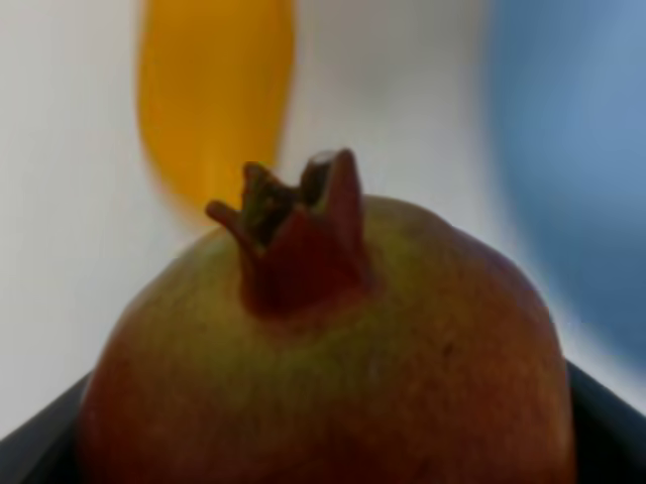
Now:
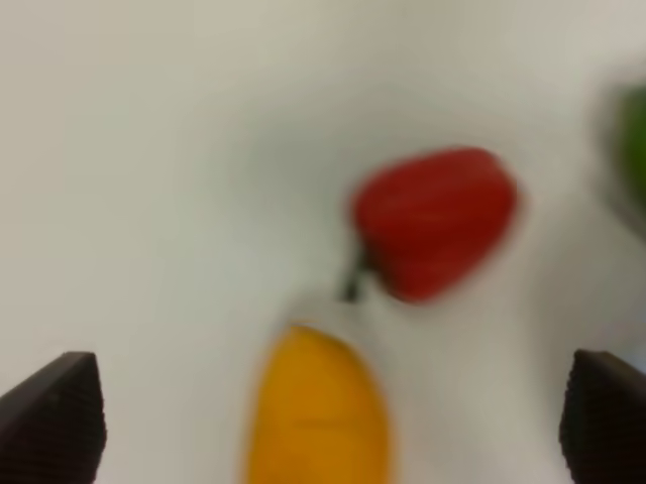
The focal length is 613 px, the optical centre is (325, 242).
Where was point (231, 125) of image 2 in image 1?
out of view
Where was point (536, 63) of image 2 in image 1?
out of view
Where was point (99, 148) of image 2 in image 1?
out of view
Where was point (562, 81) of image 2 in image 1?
out of view
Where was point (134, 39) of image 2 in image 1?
out of view
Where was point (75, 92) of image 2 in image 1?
out of view
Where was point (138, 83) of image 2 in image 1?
out of view
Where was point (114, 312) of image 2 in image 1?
out of view
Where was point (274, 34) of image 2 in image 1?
out of view
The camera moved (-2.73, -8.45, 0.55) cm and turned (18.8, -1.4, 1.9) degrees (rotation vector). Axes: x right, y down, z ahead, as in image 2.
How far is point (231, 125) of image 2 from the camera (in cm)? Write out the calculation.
Same point in image 1: out of view, so can't triangulate
Estimated depth ≈ 34.9 cm
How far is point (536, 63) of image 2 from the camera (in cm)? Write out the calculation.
Same point in image 1: out of view, so can't triangulate
Estimated depth ≈ 33.1 cm
